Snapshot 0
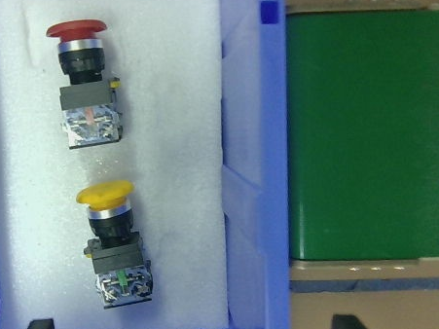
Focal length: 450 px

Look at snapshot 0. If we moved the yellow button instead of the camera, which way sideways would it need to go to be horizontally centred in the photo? Right.
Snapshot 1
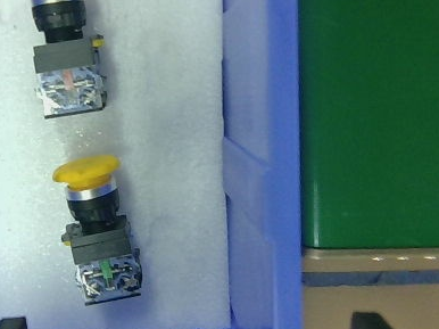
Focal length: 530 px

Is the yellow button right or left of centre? Left.
